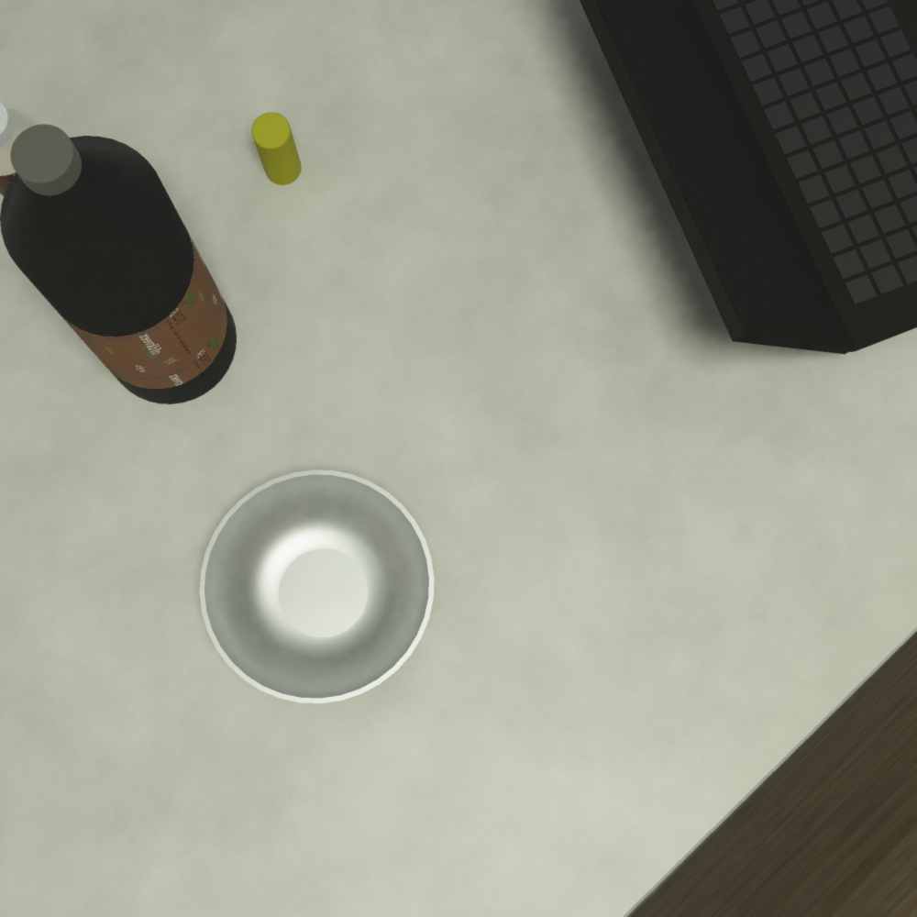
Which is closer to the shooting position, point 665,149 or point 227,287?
point 665,149

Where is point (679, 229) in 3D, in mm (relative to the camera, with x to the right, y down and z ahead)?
(149, -155, 1058)

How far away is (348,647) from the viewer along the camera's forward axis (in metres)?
0.997

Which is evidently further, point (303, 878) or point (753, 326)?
point (303, 878)

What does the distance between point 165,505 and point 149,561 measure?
3.8 cm

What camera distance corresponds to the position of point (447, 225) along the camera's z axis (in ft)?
3.483

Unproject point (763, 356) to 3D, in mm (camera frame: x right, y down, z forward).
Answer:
(202, -68, 1038)

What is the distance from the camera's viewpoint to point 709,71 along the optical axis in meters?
1.033

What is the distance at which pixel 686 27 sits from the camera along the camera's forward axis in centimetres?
103.5

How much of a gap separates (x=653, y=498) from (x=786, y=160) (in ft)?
0.816

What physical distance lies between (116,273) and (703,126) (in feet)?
1.257

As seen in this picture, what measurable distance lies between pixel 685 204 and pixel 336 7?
0.353m

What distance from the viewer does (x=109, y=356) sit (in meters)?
0.933

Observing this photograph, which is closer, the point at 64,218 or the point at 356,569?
the point at 64,218

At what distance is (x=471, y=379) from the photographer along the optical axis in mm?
1038

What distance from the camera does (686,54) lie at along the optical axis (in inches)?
39.67

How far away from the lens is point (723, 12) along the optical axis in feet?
3.537

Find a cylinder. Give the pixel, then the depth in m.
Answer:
(276,148), 1.010 m
